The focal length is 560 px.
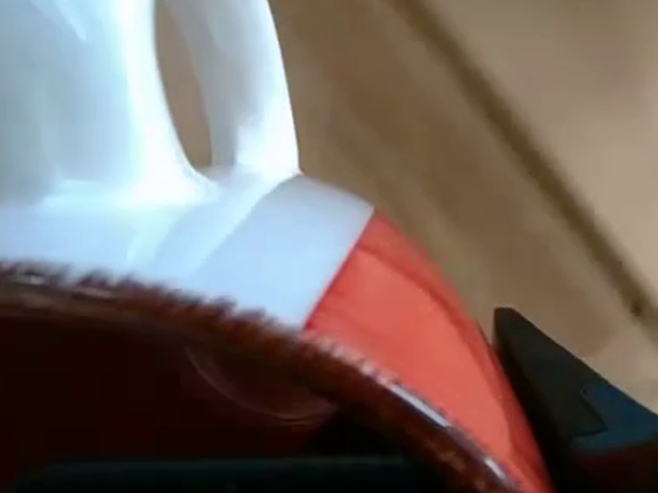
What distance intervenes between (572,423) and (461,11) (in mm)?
174

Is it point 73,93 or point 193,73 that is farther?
point 193,73

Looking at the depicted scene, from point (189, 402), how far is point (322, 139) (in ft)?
0.506

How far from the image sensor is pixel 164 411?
0.113 m

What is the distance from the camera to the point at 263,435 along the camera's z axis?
11.4 cm

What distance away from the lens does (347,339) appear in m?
0.054

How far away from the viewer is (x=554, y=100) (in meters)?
0.202

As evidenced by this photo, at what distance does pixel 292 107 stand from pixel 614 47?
13.2 centimetres

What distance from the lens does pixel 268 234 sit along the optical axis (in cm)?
7.2

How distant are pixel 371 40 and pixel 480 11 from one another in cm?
5.7

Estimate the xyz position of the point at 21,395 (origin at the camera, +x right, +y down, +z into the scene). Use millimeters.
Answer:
(-52, 26, 103)

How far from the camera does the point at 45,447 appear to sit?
10.8 centimetres

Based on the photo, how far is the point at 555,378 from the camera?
0.237ft

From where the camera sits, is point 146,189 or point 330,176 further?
point 330,176

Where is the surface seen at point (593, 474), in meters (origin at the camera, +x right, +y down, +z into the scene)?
(0.024, 0.021, 0.048)

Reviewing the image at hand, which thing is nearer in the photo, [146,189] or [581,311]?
[146,189]

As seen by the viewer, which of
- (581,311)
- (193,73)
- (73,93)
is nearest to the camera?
(73,93)

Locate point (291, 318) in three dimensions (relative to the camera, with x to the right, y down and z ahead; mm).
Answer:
(-3, 7, 53)

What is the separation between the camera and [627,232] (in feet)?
0.686

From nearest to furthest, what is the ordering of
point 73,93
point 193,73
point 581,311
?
1. point 73,93
2. point 193,73
3. point 581,311

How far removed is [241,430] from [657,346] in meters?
0.238

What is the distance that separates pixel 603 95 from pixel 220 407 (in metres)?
0.179

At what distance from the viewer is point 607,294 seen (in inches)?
10.20
